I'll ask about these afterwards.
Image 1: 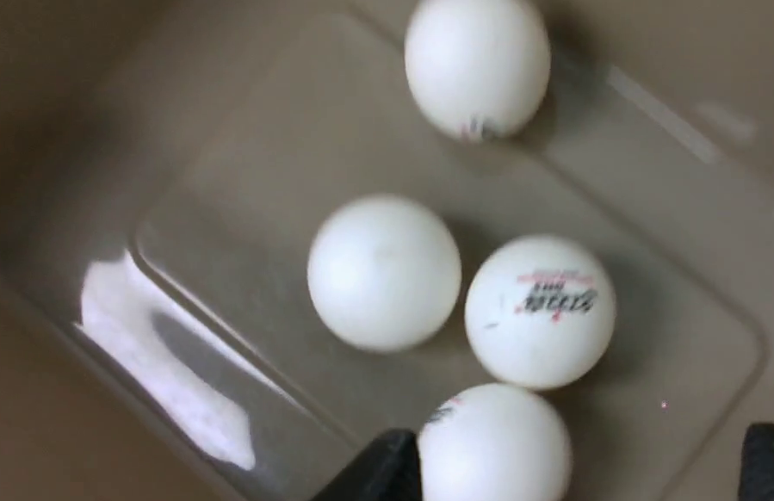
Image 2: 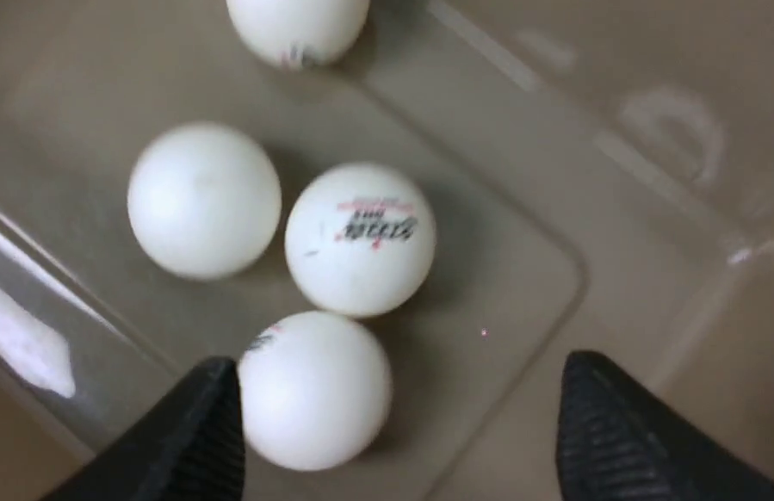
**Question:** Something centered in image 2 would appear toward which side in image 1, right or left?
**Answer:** Right.

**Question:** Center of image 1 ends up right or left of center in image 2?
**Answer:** Left.

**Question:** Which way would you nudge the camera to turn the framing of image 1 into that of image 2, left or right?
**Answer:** Right.

